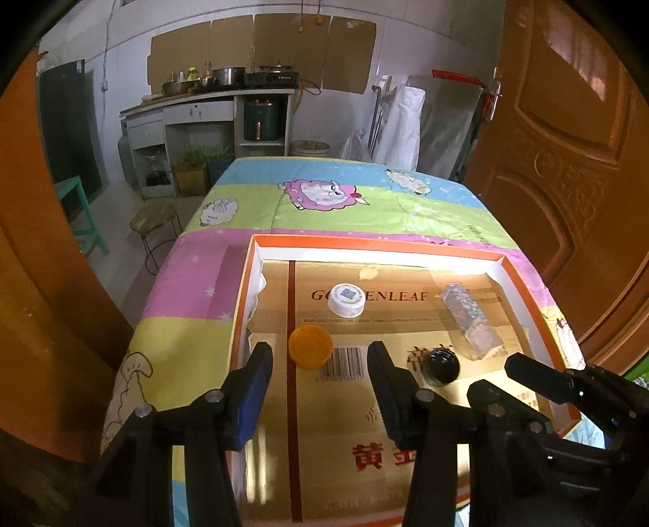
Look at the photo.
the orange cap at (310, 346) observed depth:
16.7 centimeters
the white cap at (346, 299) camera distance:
20.0 centimeters
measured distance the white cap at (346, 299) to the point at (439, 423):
14.3 centimeters
